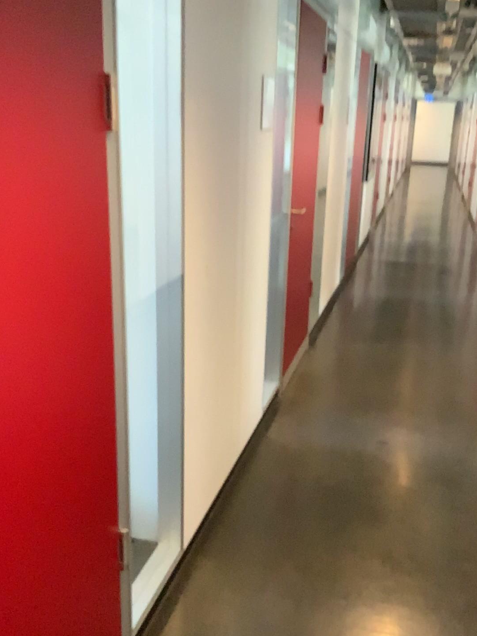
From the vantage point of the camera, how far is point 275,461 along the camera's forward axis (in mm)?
3343

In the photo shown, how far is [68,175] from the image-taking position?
1449 mm

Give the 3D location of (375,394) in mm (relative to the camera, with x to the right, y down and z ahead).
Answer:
(815, 458, 4210)

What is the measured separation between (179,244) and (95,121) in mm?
537

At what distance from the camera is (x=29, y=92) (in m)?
1.27

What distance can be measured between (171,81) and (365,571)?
177cm

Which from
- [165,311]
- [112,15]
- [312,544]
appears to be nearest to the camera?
[112,15]

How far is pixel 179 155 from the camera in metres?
2.01

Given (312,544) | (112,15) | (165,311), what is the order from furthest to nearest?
(312,544) → (165,311) → (112,15)

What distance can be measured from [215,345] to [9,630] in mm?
1417

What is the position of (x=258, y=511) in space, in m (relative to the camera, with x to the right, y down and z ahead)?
(0.08, 0.80, 2.92)

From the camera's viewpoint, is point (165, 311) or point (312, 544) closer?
point (165, 311)

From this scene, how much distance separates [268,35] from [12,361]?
6.30 feet

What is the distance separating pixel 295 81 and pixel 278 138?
0.33 metres

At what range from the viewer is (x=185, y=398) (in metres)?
2.28

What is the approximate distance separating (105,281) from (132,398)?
339 millimetres

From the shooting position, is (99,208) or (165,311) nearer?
(99,208)

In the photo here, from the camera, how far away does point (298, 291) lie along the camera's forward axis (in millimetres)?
4283

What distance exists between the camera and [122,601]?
1.94 m

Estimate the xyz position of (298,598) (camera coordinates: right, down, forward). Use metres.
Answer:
(0.20, 0.95, 2.38)

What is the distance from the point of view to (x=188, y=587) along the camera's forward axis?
243cm

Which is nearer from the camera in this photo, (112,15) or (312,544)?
(112,15)

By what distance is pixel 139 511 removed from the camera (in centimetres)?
194
